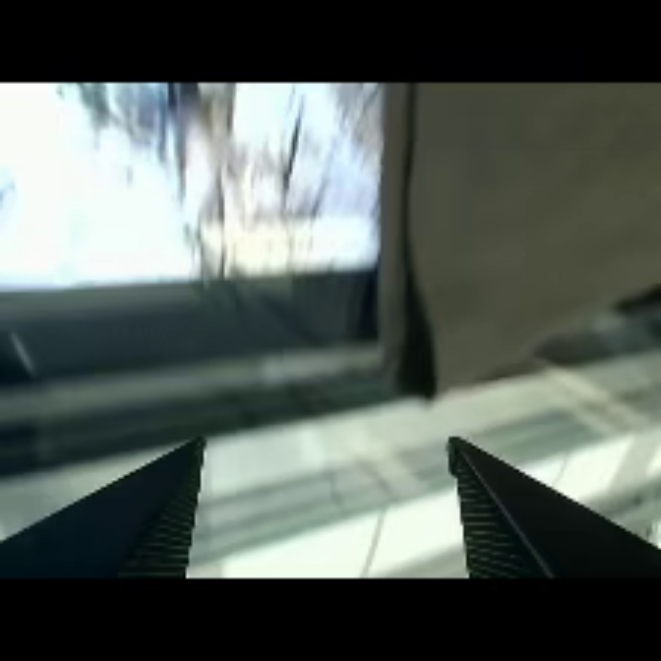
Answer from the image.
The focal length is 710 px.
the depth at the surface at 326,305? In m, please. 0.255m
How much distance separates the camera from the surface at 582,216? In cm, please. 29.9cm
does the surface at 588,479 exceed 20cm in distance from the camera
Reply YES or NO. YES
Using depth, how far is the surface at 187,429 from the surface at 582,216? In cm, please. 18.6cm
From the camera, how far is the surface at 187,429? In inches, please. 9.8in
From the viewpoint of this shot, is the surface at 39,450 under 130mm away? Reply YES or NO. NO
